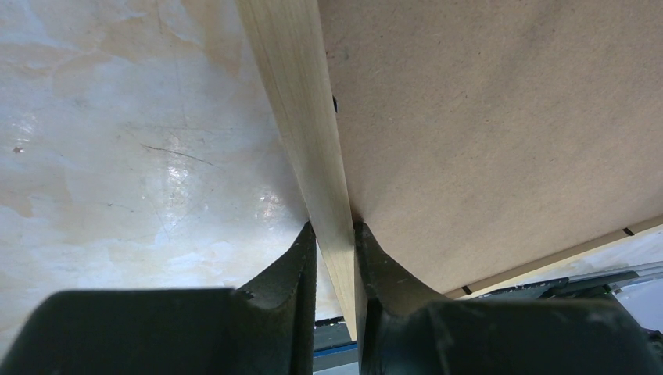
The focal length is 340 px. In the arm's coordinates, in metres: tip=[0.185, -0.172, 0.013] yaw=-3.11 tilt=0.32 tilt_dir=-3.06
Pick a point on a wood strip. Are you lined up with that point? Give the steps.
Wood strip: at (281, 21)
Where the gripper would land: (337, 231)
Gap right in the picture: about -0.014 m
Gap up in the picture: about 0.093 m
Picture right, in the arm's axes = (cos(yaw), sin(yaw)) = (cos(-3.11), sin(-3.11)) = (-1.000, -0.032)
Picture up, in the arm's axes = (-sin(yaw), cos(yaw)) = (0.032, -1.000)
Move = gap right * picture right + gap up * picture up = -0.014 * (-1.000, -0.032) + 0.093 * (0.032, -1.000) = (0.017, -0.093) m
Target = tip + move = (0.185, -0.172) + (0.017, -0.093) = (0.202, -0.265) m
Length of the move = sqrt(0.017^2 + (-0.093)^2) = 0.095 m
Lined up (within 0.02 m)? 0.095 >= 0.02, so no
